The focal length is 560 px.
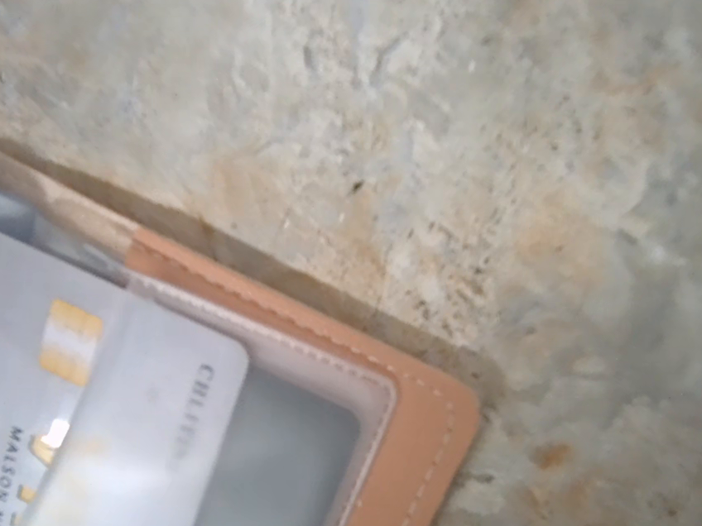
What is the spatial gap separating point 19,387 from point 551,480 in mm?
90

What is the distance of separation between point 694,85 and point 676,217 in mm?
16

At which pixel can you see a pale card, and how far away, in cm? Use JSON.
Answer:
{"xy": [38, 491], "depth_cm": 9.2}

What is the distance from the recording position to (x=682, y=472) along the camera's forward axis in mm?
83

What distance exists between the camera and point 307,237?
91 millimetres

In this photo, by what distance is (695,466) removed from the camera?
0.082m

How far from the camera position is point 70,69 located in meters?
0.096

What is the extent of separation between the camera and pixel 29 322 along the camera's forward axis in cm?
9.2

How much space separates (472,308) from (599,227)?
21 mm

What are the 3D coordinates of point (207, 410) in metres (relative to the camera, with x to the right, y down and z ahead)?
(-0.024, 0.023, 0.089)

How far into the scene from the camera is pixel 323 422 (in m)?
0.088

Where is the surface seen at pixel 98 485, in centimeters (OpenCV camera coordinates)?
(-4.4, 3.6, 9.1)

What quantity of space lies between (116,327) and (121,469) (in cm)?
2.3

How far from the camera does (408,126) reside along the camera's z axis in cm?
8.8

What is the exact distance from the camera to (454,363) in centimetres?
8.8
